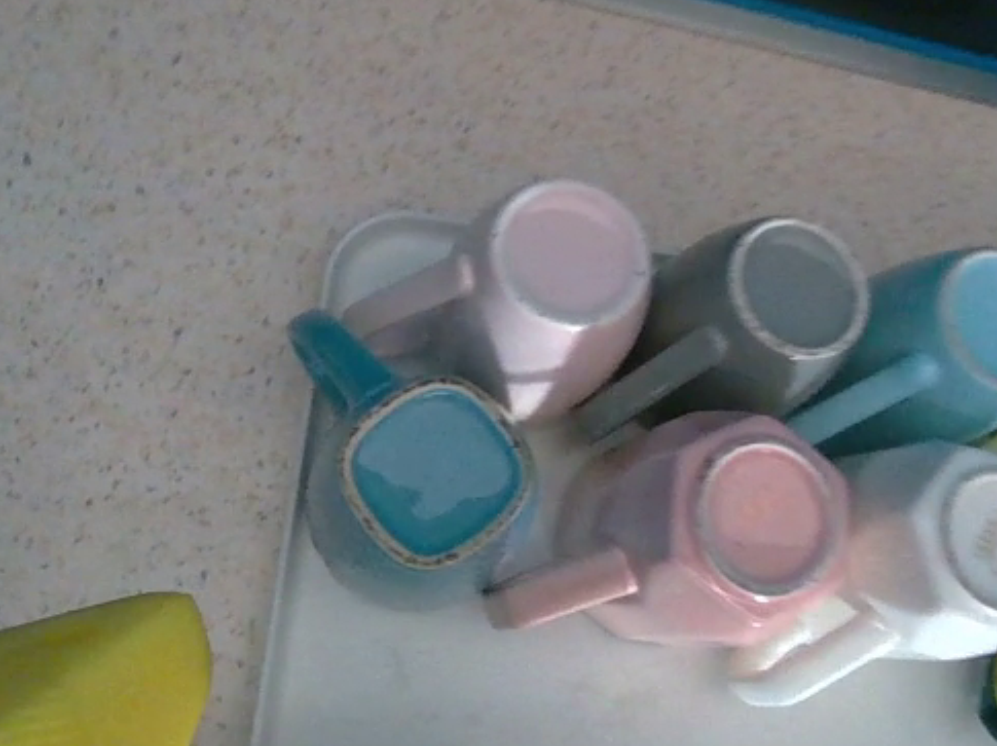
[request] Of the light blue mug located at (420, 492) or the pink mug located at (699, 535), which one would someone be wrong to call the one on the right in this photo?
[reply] the light blue mug
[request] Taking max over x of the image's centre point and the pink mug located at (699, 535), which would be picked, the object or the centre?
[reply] the object
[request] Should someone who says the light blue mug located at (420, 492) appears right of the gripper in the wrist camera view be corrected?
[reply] yes
